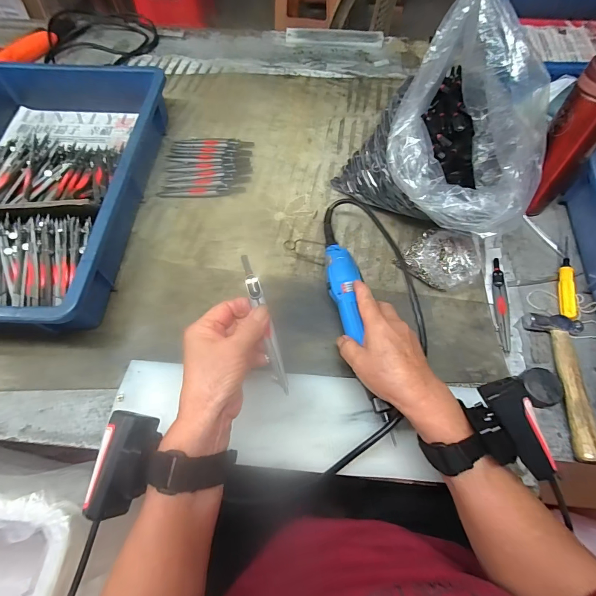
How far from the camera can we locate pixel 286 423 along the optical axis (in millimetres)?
357

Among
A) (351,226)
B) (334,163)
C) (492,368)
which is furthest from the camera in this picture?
(334,163)

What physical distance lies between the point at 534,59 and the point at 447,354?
0.30 meters

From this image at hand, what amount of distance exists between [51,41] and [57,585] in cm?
87.2

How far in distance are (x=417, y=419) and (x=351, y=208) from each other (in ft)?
1.02

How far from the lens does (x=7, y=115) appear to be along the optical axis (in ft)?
1.82

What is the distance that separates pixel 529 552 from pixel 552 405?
15.9 centimetres

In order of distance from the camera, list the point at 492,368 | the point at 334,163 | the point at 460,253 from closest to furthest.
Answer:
the point at 492,368 → the point at 460,253 → the point at 334,163

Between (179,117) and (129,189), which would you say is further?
(179,117)

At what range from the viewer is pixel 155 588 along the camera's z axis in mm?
224

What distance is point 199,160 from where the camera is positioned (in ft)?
1.75

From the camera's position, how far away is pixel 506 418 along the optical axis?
0.27m

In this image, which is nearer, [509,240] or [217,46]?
[509,240]

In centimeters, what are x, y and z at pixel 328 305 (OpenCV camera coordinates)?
(3.7, 0.9, 41.3)

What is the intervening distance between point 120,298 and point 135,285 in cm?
2.4

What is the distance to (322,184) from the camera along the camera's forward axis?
517mm

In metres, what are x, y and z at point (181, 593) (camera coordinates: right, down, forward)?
(-0.078, 0.198, 0.234)

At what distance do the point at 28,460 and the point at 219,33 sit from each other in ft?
2.71

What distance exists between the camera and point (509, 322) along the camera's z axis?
1.335 ft

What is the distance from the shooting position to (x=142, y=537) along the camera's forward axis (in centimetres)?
23.0

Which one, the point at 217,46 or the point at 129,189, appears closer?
the point at 129,189

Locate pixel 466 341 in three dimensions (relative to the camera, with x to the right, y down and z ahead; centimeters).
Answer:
(19.9, 5.1, 39.6)

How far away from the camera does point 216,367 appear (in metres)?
0.26
